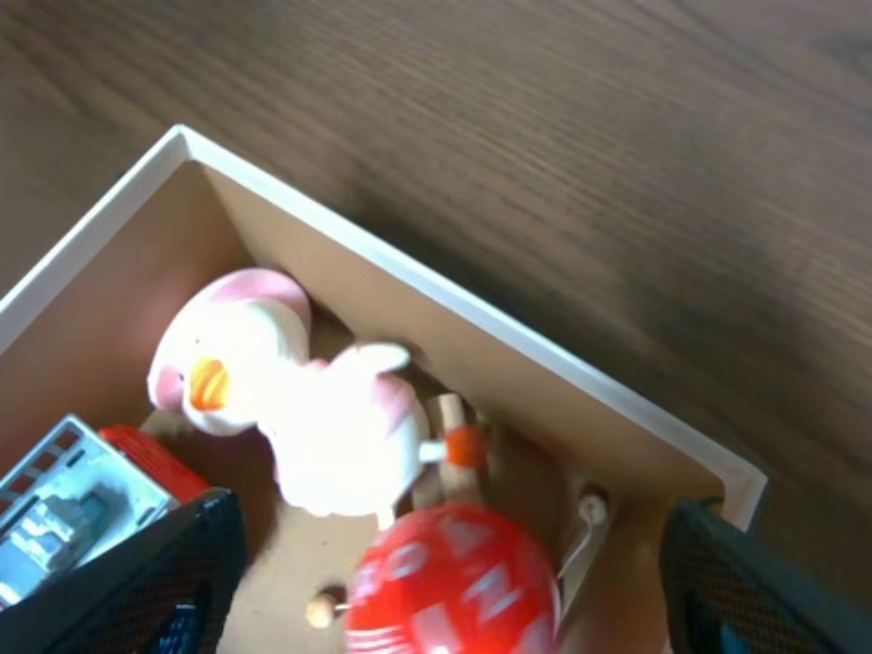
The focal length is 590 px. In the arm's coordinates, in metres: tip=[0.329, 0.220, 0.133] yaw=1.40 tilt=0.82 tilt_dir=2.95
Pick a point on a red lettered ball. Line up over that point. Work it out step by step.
Red lettered ball: pixel (453, 591)
Going straight down, the gripper lands at: (439, 550)
Offset right in the picture ≈ 0.004 m
Offset up in the picture ≈ -0.009 m
Picture right, in the arm's axes = (cos(yaw), sin(yaw)) = (cos(1.40), sin(1.40)) = (0.170, 0.985)
Picture up, in the arm's axes = (-sin(yaw), cos(yaw)) = (-0.985, 0.170)
Move = offset right · picture right + offset up · picture up = 0.004 · (0.170, 0.985) + (-0.009) · (-0.985, 0.170) = (0.010, 0.002) m
Target = tip + move = (0.329, 0.220) + (0.010, 0.002) = (0.339, 0.222) m
Distance to move = √(0.010² + 0.002²) = 0.010 m
Lined up before moving (within 0.02 m)? 0.010 < 0.02, so yes
